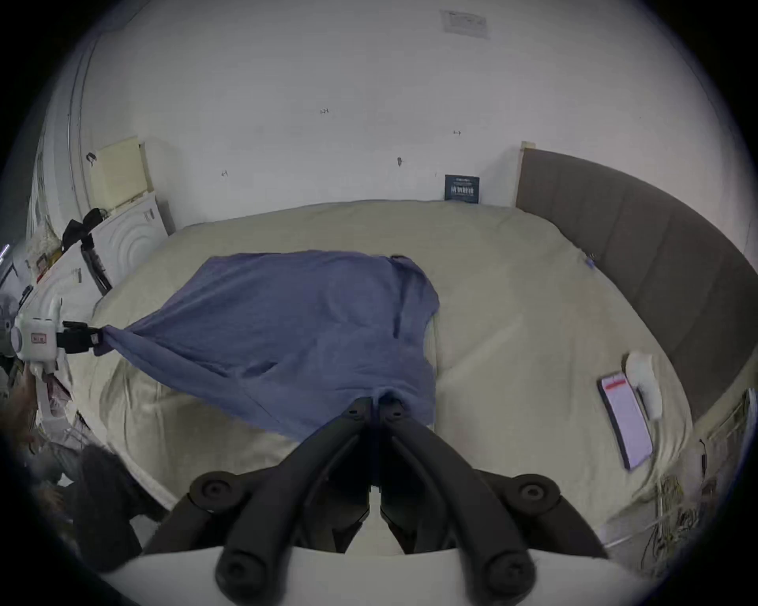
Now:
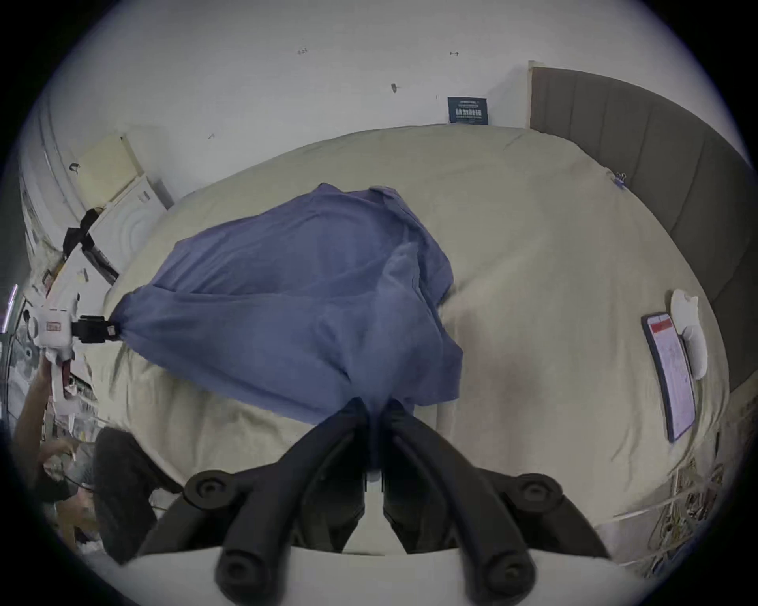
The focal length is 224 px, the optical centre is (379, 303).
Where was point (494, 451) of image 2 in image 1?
hidden
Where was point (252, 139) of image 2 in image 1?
[264, 184]
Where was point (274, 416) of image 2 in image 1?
hidden
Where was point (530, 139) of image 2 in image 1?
[516, 220]
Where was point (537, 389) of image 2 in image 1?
[505, 437]
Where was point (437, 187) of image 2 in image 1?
[434, 273]
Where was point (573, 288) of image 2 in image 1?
[536, 362]
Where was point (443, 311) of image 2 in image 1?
[437, 380]
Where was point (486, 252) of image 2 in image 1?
[470, 335]
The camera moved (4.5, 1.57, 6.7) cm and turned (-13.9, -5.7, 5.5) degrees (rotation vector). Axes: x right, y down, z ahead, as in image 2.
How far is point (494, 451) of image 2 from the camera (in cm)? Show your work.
Match in image 1: hidden, so can't triangulate
Depth ≈ 13.0 cm
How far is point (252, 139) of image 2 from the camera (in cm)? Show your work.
Match in image 1: (264, 184)
Lens distortion: too large to triangulate
Depth ≈ 81.3 cm
